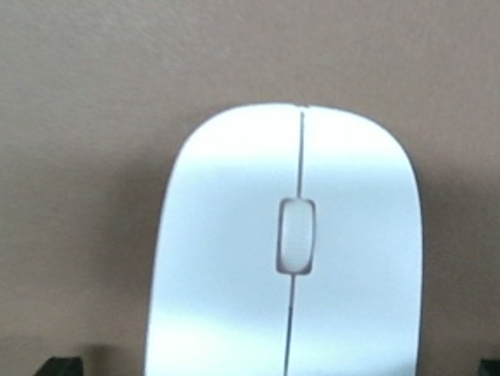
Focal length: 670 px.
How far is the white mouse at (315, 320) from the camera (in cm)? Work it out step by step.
Physical size ≈ 6.1 cm
Edge pixels: (149, 313), (421, 326)
Size in pixels = √((421 − 149)² + (326 − 313)²) = 272 px
Depth = focal length × physical size ÷ size in pixels = 670 × 6.1 ÷ 272 = 15.0 cm
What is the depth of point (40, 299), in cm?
15.5
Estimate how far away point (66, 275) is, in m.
0.15
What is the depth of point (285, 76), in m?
0.16
